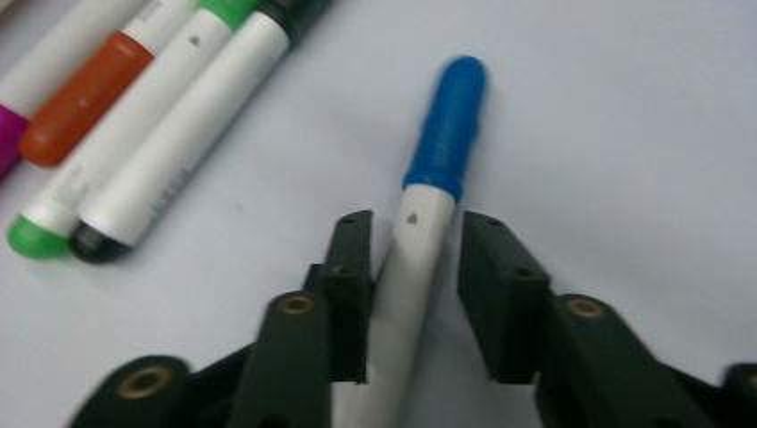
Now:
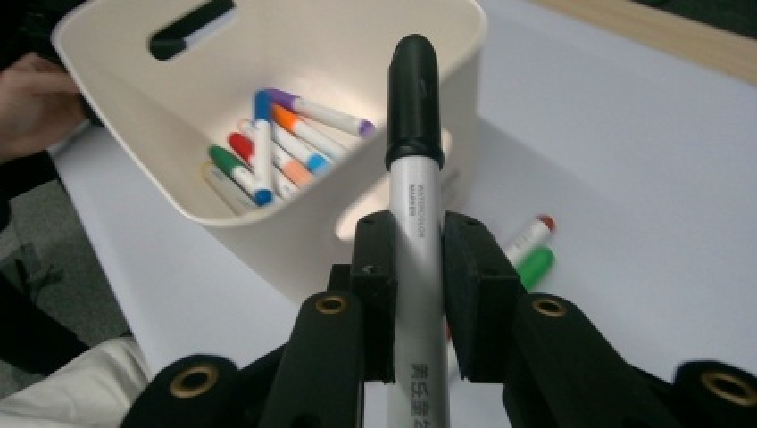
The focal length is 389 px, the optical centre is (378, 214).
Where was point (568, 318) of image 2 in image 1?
on the gripper
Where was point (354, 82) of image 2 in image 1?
out of view
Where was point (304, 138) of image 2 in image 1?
out of view
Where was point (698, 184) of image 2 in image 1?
out of view
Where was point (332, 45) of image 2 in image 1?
out of view
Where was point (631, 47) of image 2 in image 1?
out of view
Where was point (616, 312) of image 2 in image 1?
[419, 17]
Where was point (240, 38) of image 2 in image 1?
out of view
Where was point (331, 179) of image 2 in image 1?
out of view
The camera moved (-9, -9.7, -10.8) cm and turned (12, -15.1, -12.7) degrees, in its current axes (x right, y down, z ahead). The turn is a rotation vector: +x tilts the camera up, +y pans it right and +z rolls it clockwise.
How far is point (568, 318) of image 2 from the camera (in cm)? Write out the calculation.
Match in image 1: it moves with the camera, so can't triangulate
Depth ≈ 6.0 cm
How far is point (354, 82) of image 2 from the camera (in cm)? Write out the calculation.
Match in image 1: out of view, so can't triangulate
Depth ≈ 37.0 cm
